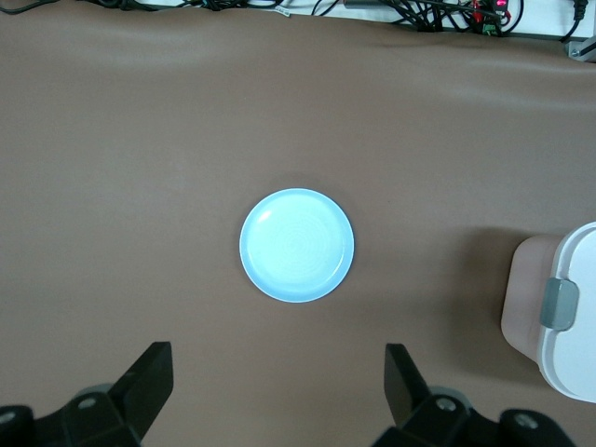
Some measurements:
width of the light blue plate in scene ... 19 centimeters
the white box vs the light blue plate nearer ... The white box
